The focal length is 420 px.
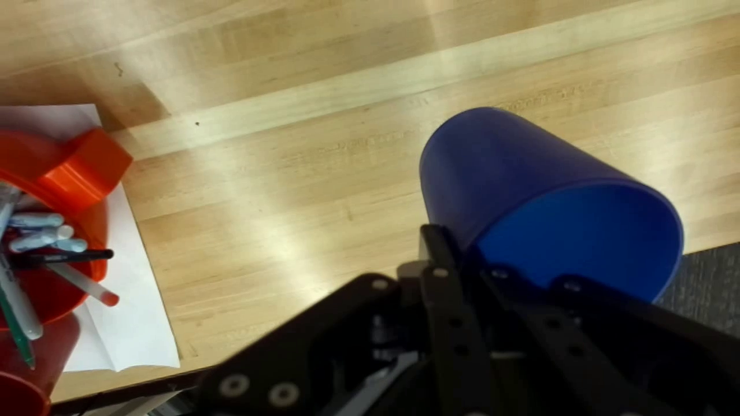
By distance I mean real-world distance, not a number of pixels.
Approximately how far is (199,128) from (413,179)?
0.176 meters

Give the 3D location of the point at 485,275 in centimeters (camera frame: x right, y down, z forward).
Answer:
(3.5, 2.0, 12.9)

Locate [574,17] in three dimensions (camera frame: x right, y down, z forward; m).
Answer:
(0.147, -0.139, 0.306)

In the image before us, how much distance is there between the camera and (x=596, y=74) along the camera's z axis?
333 millimetres

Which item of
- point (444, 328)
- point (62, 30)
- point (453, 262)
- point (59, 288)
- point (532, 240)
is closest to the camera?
point (444, 328)

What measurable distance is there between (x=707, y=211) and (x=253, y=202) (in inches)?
17.61

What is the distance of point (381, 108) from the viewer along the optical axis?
32.7 centimetres

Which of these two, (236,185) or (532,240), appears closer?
(532,240)

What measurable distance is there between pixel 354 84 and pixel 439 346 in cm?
25.6

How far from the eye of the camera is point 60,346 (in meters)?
0.386

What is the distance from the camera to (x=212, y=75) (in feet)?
0.966

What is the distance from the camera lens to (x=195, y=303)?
0.419 metres

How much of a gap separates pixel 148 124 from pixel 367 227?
195 mm

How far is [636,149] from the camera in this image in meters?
0.379

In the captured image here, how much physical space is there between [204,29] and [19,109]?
0.452 feet

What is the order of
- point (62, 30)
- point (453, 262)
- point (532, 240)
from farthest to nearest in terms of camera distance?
1. point (62, 30)
2. point (532, 240)
3. point (453, 262)

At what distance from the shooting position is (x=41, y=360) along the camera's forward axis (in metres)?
0.360

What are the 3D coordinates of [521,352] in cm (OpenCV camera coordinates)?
(3.5, 3.3, 9.9)

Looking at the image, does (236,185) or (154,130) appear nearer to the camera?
(154,130)

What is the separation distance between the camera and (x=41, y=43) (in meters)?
0.268

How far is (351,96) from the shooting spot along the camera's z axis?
31.7 cm

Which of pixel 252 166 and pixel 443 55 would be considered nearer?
pixel 443 55

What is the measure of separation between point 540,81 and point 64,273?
0.380 metres
